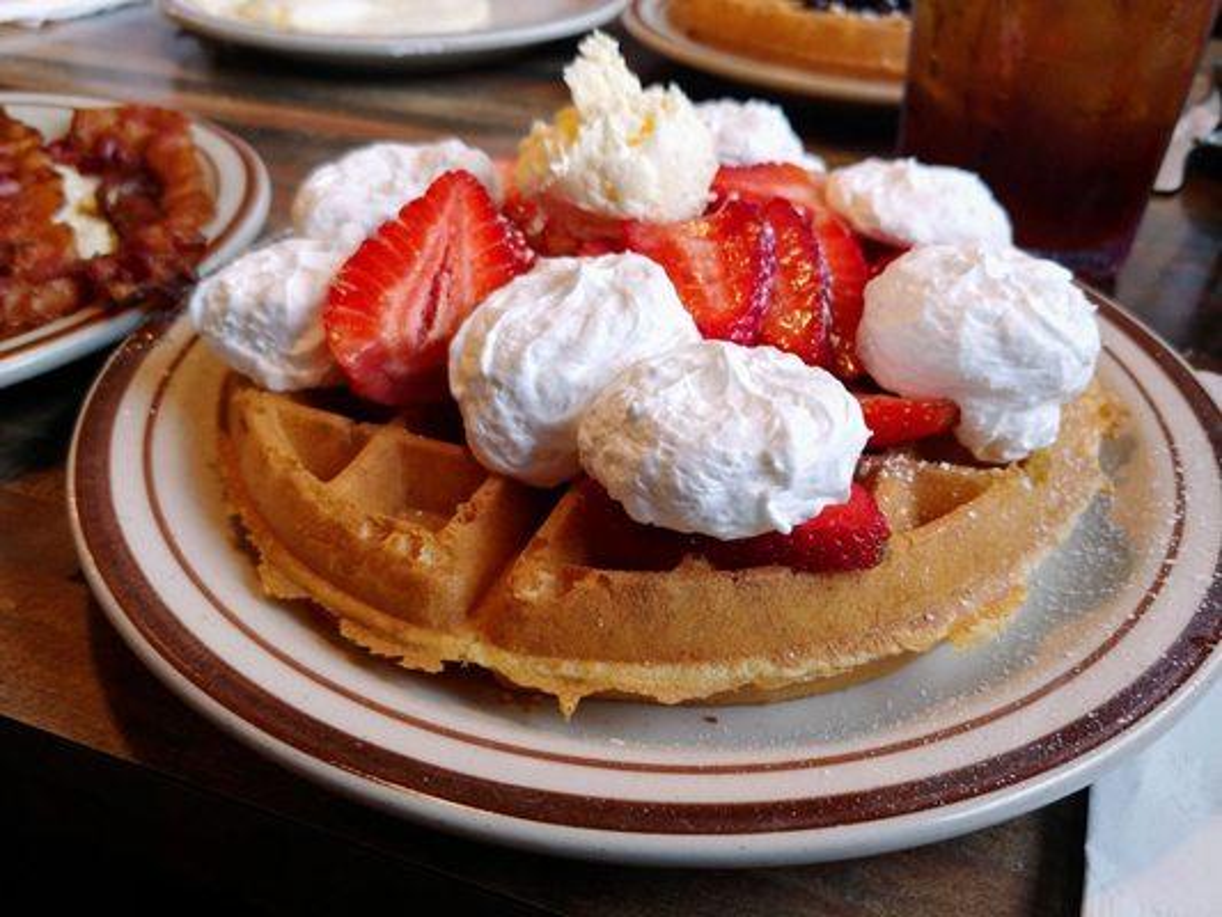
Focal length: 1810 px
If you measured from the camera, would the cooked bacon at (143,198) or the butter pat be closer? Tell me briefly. The butter pat is in front.
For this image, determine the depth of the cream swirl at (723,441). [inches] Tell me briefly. Maybe 12.6 inches.
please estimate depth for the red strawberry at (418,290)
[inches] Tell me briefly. 14.7 inches, roughly.
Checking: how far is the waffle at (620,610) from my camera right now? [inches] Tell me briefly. 13.1 inches, roughly.
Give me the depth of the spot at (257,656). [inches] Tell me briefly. It's 13.0 inches away.
